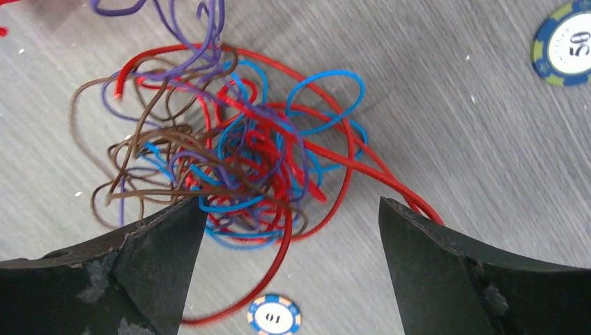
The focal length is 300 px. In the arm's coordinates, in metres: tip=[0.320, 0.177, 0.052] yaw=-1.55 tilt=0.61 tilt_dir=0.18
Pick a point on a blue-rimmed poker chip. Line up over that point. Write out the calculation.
Blue-rimmed poker chip: at (274, 315)
Spot straight below the gripper: (295, 188)
Offset right in the picture ≈ -0.018 m
Offset up in the picture ≈ -0.110 m
Picture right, in the arm's axes = (cos(yaw), sin(yaw)) = (cos(-1.55), sin(-1.55)) = (0.021, -1.000)
Picture up, in the arm's axes = (-sin(yaw), cos(yaw)) = (1.000, 0.021)
Move = offset right × picture right + offset up × picture up = -0.018 × (0.021, -1.000) + (-0.110) × (1.000, 0.021) = (-0.110, 0.016) m
New position = tip + move = (0.320, 0.177) + (-0.110, 0.016) = (0.210, 0.193) m
Length of the move = √((-0.110)² + 0.016²) = 0.111 m
Lined up before the move (within 0.02 m)? 0.111 ≥ 0.02, so no
